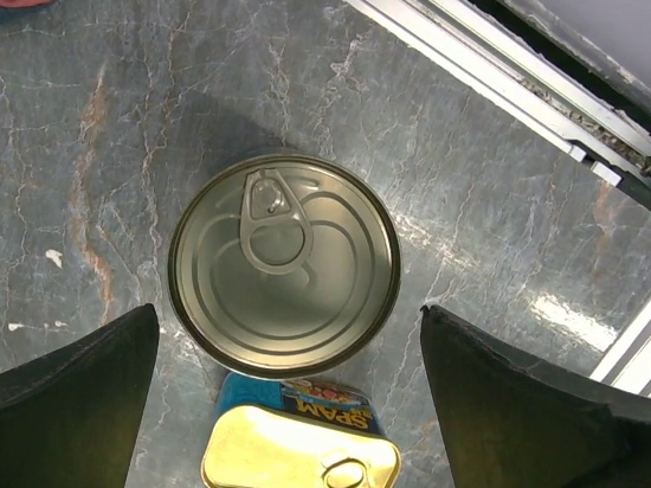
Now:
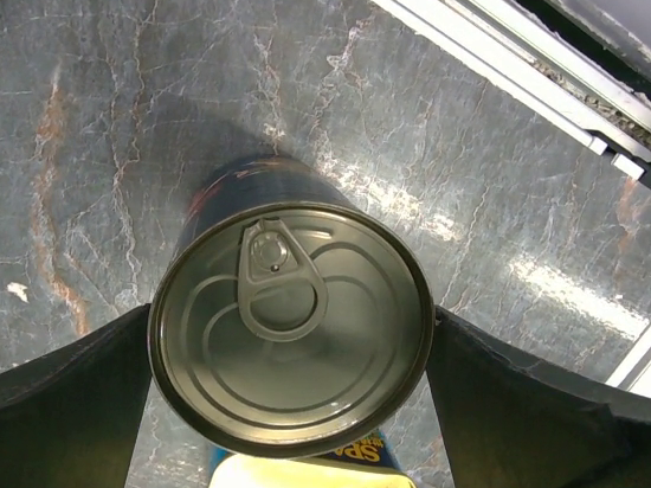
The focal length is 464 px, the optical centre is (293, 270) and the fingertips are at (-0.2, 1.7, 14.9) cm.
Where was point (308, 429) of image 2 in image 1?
[295, 356]
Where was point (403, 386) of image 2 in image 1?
[376, 323]
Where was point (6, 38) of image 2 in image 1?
[63, 40]
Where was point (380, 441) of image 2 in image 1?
[370, 414]
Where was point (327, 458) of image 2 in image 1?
[318, 420]
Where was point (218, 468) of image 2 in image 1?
[219, 420]
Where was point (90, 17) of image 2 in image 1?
[133, 24]
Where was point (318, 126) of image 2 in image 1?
[322, 123]
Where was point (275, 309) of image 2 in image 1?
[270, 246]
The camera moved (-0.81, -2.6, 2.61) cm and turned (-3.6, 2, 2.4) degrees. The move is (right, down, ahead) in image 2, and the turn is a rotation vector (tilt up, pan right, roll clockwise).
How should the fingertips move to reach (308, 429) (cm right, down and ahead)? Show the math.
In image 1: (295, 356)
Lens distortion: small
Corrected for the turn = (295, 356) rotated by (3.6, -2, -2.4) degrees = (282, 326)
Shift in y = 326 − 429 = -103 px
Pixels from centre = 326 − 270 = 56 px
Depth = (focal length × move down − pixels from centre × move ahead) ÷ shift = (464 × (-2.6) − 56 × 2.61) ÷ (-103) = (-1206.4 − 146.16) ÷ (-103) = -1352.56 ÷ (-103) = 13.1 cm
Right of the camera = (x − centre x) × depth ÷ focal length = (308 − 293) × 13.1 ÷ 464 = 0.4 cm
Down from the camera = (y − centre y) × depth ÷ focal length = (429 − 270) × 13.1 ÷ 464 = 4.5 cm
Offset = (right, down, depth) − fingertips = (0.4, 4.5, 13.1) − (-0.2, 1.7, 14.9) = (0.6, 2.8, -1.8) cm
Would closing now pinch that exact spot? maybe
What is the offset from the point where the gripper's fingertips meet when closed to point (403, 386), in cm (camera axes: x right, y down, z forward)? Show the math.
In image 1: (376, 323)
Lens distortion: small
Corrected for the turn = (376, 323) rotated by (3.6, -2, -2.4) degrees = (361, 290)
Shift in y = 290 − 386 = -96 px
Pixels from centre = 290 − 270 = 20 px
Depth = (focal length × move down − pixels from centre × move ahead) ÷ shift = (464 × (-2.6) − 20 × 2.61) ÷ (-96) = (-1206.4 − 52.2) ÷ (-96) = -1258.6 ÷ (-96) = 13.1 cm
Right of the camera = (x − centre x) × depth ÷ focal length = (403 − 293) × 13.1 ÷ 464 = 3.1 cm
Down from the camera = (y − centre y) × depth ÷ focal length = (386 − 270) × 13.1 ÷ 464 = 3.3 cm
Offset = (right, down, depth) − fingertips = (3.1, 3.3, 13.1) − (-0.2, 1.7, 14.9) = (3.3, 1.6, -1.8) cm
Would closing now pinch that exact spot? maybe
